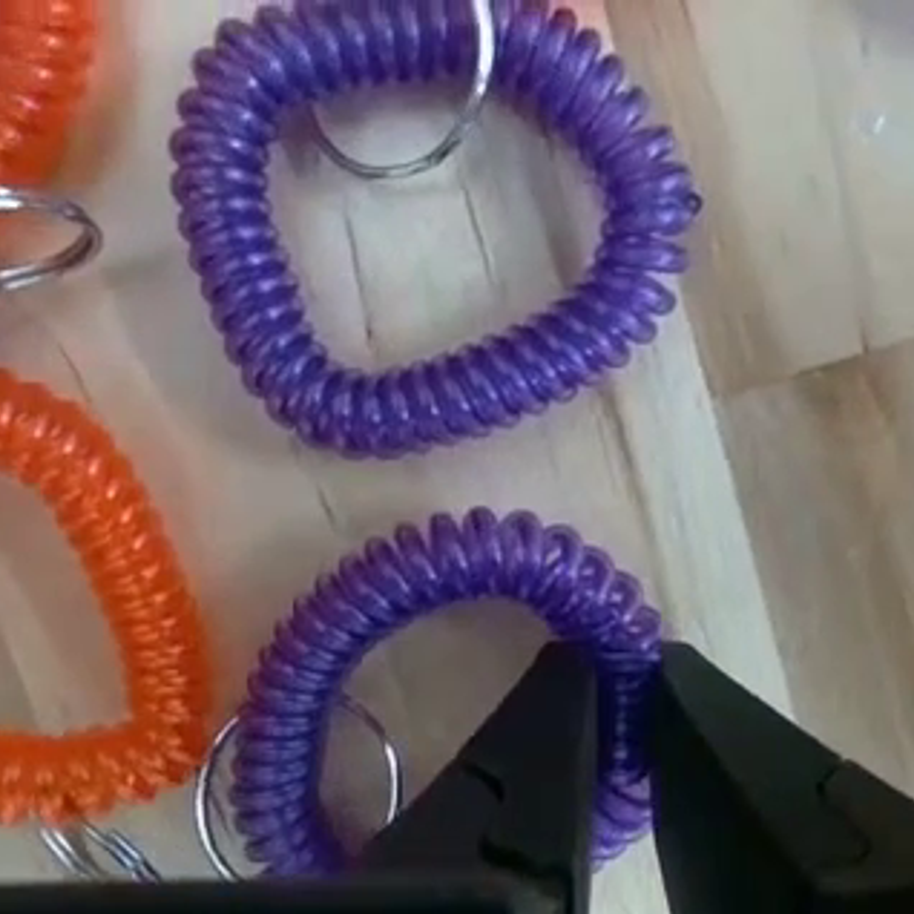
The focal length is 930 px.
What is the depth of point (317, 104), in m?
0.099
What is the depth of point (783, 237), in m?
0.101
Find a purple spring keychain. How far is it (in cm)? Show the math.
Location: (314, 53)
Edge pixels: (201, 276), (667, 130)
Span in pixels = sqrt((667 - 201)^2 + (276 - 130)^2) = 488 px
True span ≈ 4.9 cm
Distance from the camera = focal length * true span / span in pixels = 930 * 4.9 / 488 = 9.3 cm
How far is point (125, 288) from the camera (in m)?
0.103
